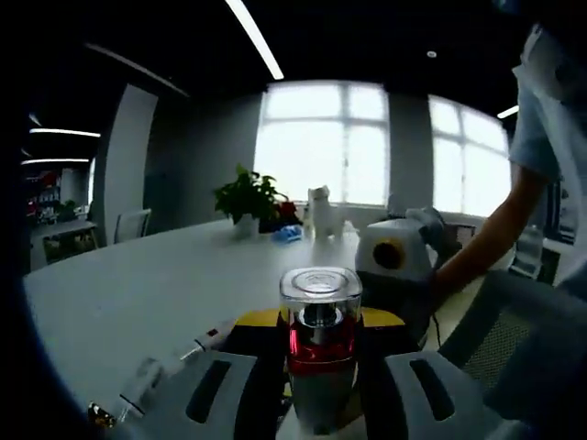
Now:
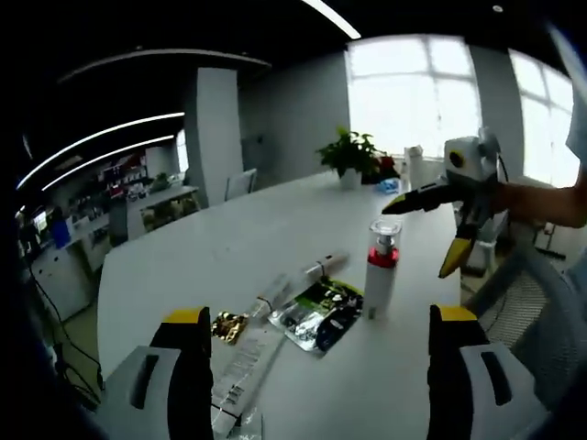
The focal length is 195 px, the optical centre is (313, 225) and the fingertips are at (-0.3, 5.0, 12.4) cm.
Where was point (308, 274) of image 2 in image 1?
[184, 361]
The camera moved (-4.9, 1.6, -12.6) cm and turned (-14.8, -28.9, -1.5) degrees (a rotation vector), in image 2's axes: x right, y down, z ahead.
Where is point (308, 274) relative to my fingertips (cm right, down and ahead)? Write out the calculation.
Same point in image 1: (184, 361)
Lens distortion: too large to triangulate
Depth by eye ≈ 38.1 cm
Right of the camera ≈ -0.9 cm
Down from the camera ≈ 9.8 cm
From the fingertips = (right, down, depth) - fingertips = (-0.9, 9.8, 38.1) - (-0.3, 5.0, 12.4) = (-0.6, 4.8, 25.7) cm
Would closing now pinch that exact spot? no
